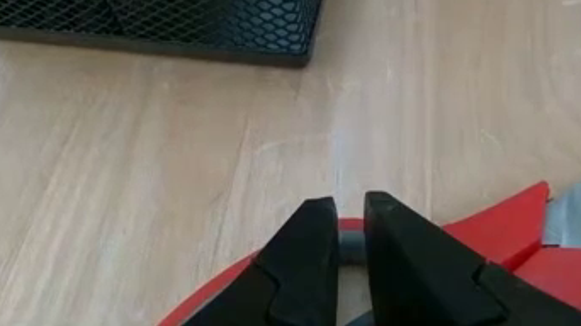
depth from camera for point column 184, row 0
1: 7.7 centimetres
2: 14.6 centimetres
2: 14.6 centimetres
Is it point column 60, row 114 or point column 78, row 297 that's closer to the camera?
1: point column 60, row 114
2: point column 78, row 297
2: point column 78, row 297
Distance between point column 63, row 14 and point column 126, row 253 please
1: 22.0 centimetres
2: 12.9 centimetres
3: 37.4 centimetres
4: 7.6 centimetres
4: 7.6 centimetres
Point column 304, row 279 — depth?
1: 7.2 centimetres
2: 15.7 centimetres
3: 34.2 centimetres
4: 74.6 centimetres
1: 7.2 centimetres
